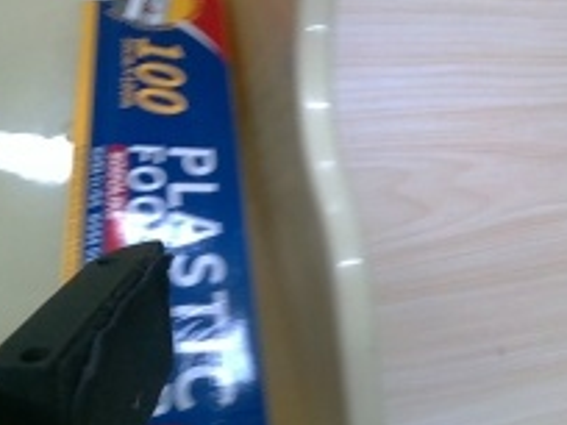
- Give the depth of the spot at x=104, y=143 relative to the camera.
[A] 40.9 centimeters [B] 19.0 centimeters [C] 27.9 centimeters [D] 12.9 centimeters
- B
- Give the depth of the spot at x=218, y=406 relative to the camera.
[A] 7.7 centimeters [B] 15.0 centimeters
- B
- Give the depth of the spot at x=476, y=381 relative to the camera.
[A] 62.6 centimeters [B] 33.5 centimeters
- B
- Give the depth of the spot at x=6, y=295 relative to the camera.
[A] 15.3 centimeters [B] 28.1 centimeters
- B
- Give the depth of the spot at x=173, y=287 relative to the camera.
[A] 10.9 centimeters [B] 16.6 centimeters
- B
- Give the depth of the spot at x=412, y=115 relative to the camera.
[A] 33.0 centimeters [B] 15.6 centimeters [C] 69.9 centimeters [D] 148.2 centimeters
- A
